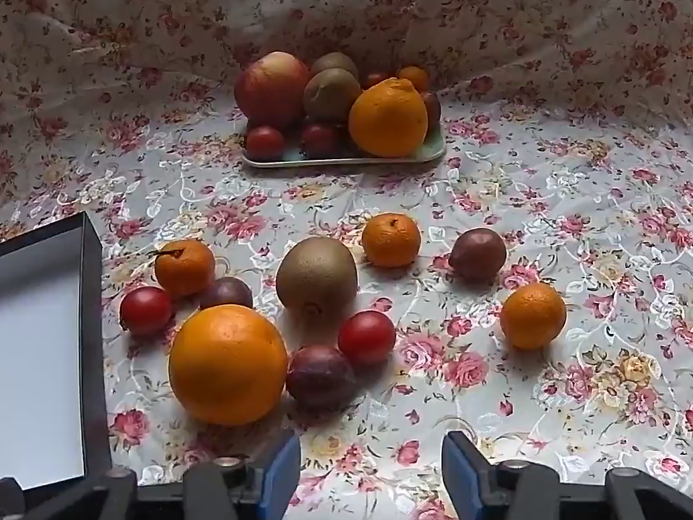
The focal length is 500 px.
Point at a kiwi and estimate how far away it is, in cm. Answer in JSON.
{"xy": [315, 276], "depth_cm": 29.4}
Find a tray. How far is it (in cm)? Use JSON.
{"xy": [431, 148], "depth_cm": 42.5}
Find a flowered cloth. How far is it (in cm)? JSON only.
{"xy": [39, 49], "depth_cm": 38.2}
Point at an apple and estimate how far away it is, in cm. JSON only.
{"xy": [270, 85], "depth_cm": 39.8}
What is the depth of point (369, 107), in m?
0.379
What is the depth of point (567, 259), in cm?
35.5
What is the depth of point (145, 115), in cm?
46.7
